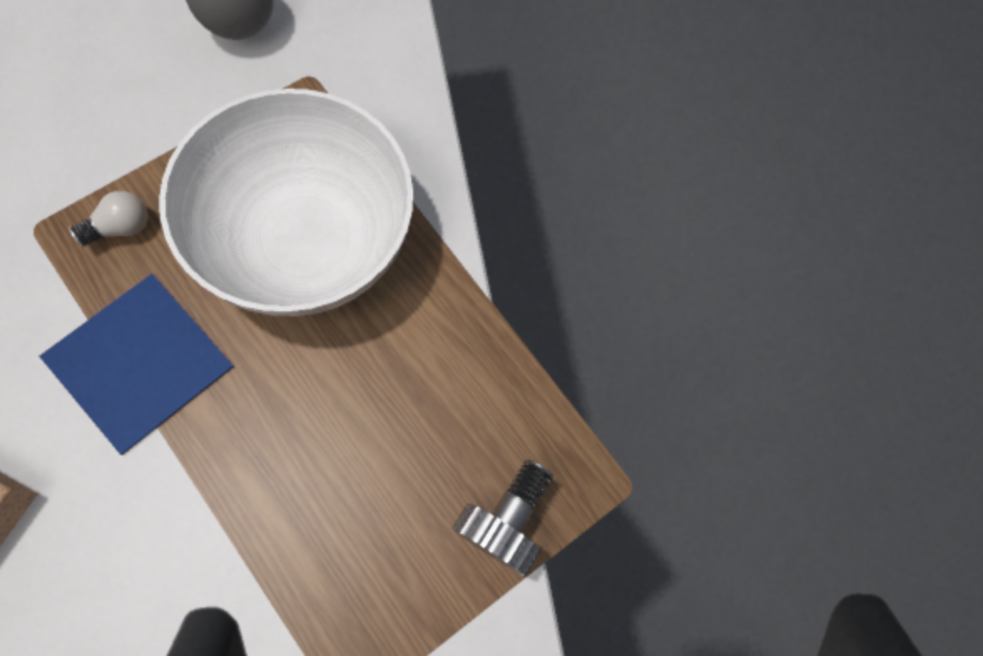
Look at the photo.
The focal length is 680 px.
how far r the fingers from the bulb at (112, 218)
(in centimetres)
41.1 centimetres
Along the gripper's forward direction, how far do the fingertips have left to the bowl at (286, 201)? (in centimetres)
37.7 centimetres
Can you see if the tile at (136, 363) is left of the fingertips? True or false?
true
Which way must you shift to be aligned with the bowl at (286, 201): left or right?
left
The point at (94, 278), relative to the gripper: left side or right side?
left
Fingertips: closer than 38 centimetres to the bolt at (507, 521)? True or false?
true
